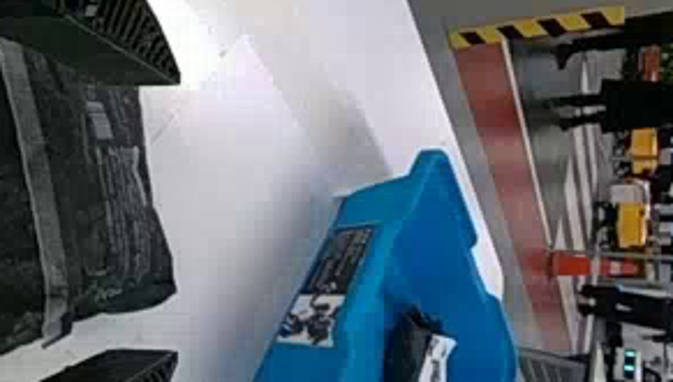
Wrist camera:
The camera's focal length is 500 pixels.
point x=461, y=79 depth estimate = 272.8 cm
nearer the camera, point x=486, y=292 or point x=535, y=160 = Point x=486, y=292
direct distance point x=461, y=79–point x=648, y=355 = 616.7 cm
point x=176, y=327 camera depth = 25.3 cm
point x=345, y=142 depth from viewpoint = 37.9 cm
